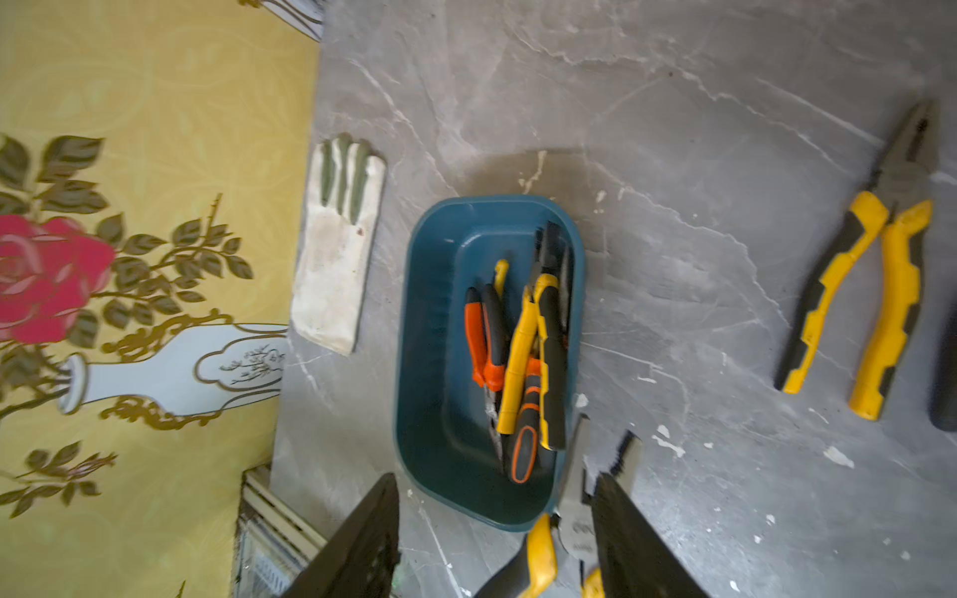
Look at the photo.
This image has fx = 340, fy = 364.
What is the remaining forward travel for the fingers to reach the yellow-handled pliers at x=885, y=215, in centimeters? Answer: About 14.2 cm.
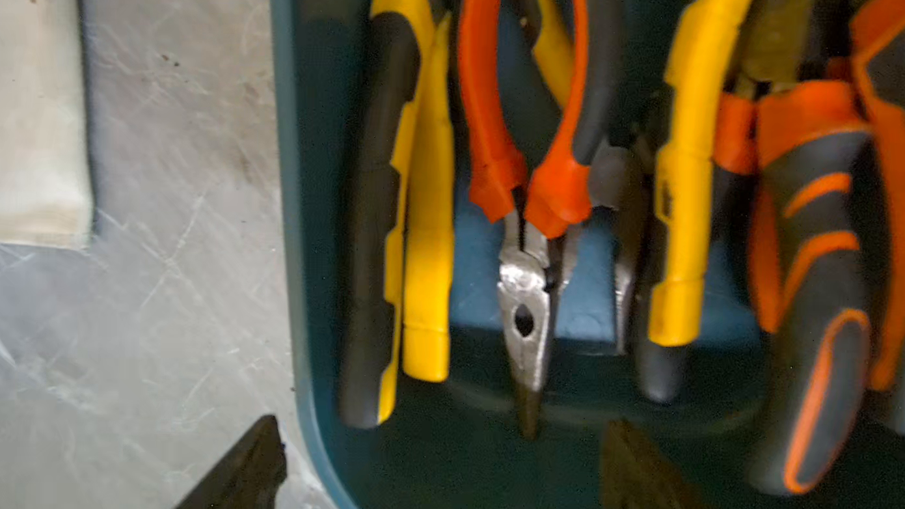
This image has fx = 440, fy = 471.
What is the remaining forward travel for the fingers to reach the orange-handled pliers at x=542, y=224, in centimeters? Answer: About 5.5 cm.
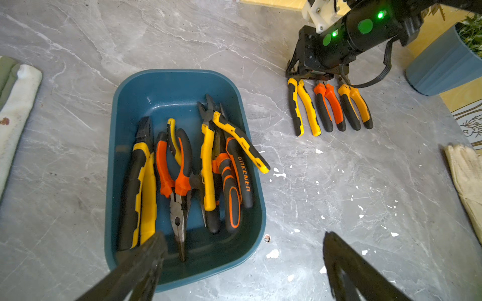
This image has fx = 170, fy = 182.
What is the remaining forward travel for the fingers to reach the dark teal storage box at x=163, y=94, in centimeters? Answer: About 20.5 cm.
